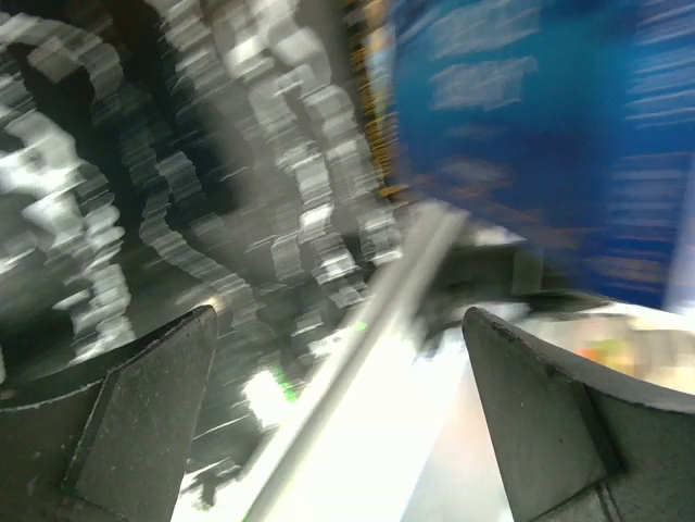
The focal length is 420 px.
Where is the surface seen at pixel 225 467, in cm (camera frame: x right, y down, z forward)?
(-6.2, 10.1, 21.1)

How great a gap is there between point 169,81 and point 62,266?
0.310 ft

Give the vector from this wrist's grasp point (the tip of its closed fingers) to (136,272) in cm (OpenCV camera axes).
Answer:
(-8.7, -1.6, 2.7)

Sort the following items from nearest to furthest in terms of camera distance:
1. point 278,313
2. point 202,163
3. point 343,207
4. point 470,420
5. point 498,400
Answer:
point 498,400, point 202,163, point 278,313, point 343,207, point 470,420

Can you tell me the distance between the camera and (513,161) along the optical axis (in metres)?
0.123

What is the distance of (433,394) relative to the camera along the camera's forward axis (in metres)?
0.413

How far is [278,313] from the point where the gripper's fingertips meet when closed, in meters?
0.103

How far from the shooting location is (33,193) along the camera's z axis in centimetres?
14.6

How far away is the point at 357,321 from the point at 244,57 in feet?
0.607

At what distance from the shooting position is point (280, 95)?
248 millimetres

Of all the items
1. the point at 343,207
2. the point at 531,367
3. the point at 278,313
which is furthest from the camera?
the point at 343,207

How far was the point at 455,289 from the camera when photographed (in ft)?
1.417

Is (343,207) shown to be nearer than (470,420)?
Yes

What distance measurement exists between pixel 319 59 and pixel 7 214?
0.206 m

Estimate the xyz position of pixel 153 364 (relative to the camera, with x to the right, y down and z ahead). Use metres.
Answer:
(-0.045, 0.023, 0.098)

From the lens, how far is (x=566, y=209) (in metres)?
0.109

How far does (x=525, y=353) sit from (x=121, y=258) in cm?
15.3

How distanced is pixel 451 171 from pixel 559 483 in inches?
4.05

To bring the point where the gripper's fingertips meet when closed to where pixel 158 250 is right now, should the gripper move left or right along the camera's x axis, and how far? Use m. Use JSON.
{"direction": "left", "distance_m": 0.081}

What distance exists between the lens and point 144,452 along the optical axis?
0.094 m

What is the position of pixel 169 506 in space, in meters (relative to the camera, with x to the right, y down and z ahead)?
(-0.047, 0.063, 0.109)

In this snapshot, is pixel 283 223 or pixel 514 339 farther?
pixel 283 223

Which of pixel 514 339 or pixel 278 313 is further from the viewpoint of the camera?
pixel 278 313

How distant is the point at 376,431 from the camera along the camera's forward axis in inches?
12.84

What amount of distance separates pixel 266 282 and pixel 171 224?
6.4 cm

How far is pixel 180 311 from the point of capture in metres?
0.192

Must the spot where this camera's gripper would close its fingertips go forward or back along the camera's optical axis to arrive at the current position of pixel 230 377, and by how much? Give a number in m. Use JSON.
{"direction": "forward", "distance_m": 0.065}
